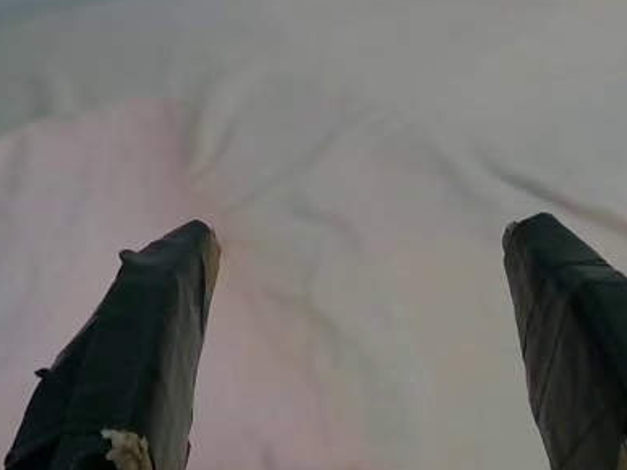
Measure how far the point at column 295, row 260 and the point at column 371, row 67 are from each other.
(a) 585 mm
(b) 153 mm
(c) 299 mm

(c) 299 mm

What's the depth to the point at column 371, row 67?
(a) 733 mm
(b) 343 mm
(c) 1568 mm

(a) 733 mm

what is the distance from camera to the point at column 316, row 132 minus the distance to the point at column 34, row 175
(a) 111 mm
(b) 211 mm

(b) 211 mm

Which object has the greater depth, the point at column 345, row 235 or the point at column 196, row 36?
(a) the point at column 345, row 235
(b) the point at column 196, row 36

(b) the point at column 196, row 36

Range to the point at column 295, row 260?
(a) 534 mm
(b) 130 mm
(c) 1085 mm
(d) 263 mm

(a) 534 mm

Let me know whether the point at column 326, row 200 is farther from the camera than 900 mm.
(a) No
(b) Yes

(a) No

